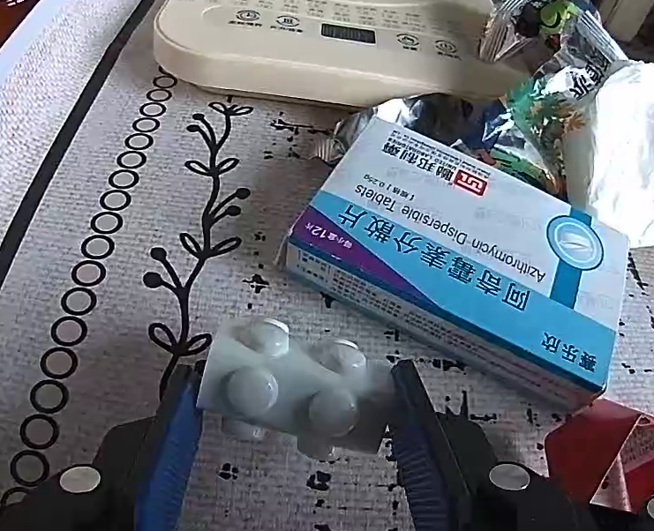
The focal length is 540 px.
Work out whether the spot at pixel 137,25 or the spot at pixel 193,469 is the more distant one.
the spot at pixel 137,25
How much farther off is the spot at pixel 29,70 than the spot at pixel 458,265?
about 0.032 metres
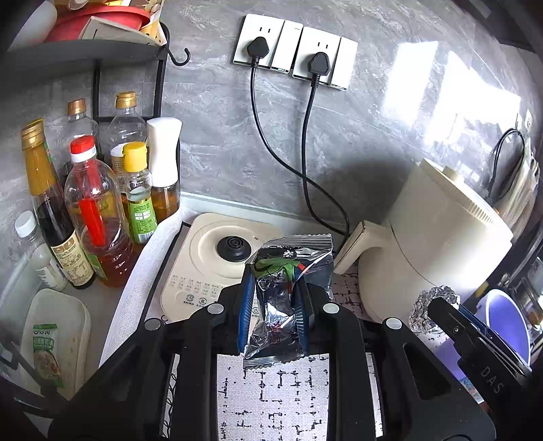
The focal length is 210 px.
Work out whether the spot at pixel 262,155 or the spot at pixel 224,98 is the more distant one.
the spot at pixel 262,155
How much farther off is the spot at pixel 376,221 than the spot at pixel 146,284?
about 0.156 metres
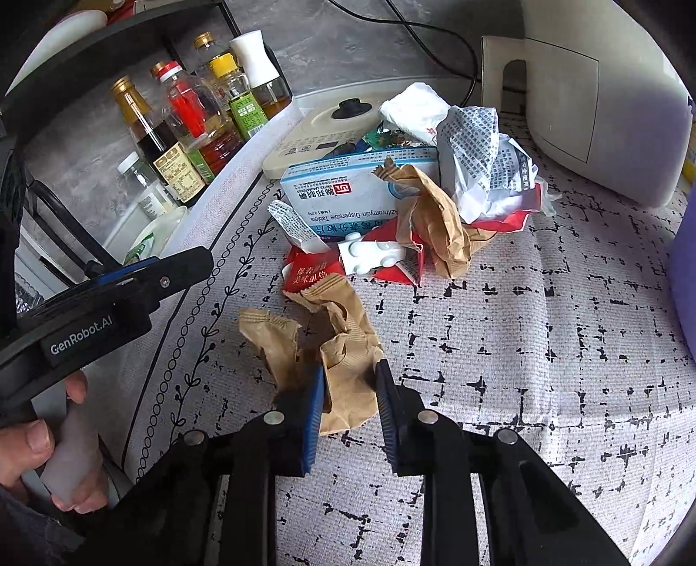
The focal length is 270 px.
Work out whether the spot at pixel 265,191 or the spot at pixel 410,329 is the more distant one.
the spot at pixel 265,191
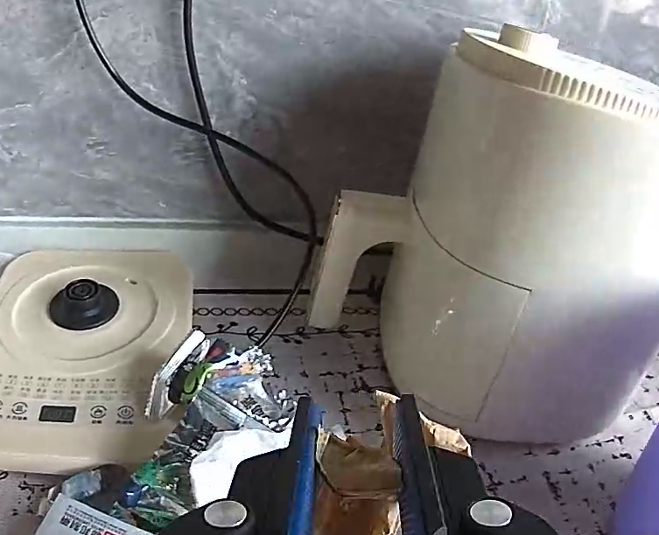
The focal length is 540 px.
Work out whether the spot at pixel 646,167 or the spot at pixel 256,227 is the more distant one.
the spot at pixel 256,227
